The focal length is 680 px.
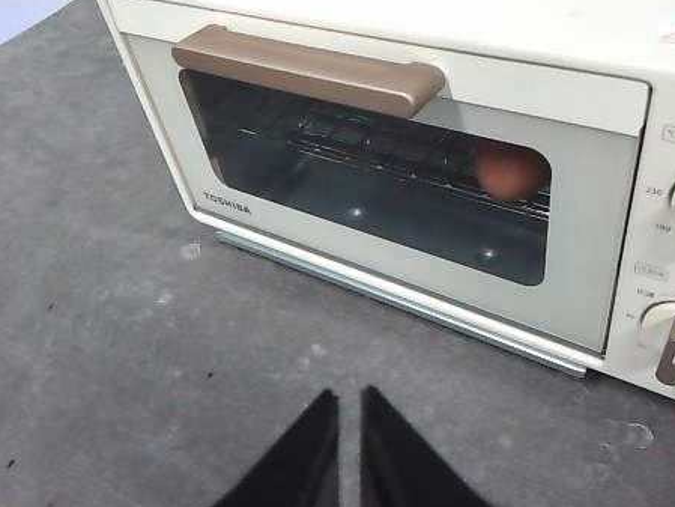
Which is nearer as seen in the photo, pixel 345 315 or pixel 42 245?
pixel 345 315

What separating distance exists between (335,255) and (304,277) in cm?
4.7

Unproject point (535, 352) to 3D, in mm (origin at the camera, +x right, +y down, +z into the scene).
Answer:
(109, 55, 372)

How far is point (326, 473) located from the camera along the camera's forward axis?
0.097 m

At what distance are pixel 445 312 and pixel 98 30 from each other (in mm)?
619

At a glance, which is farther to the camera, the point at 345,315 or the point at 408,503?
the point at 345,315

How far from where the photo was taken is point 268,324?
1.465ft

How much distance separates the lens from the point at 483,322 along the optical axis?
1.255 feet

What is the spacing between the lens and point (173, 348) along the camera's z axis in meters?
0.443

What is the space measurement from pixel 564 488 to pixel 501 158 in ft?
0.549

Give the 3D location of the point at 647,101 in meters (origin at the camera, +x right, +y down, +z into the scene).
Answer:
(0.110, -0.054, 0.240)

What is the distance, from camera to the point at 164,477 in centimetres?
37.8

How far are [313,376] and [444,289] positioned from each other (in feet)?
0.314

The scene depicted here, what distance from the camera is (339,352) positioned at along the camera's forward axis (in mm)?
420

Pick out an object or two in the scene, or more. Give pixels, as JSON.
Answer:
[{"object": "wire rack", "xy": [363, 146]}]

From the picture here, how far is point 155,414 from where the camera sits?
16.10 inches

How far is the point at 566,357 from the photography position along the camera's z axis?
14.17 inches
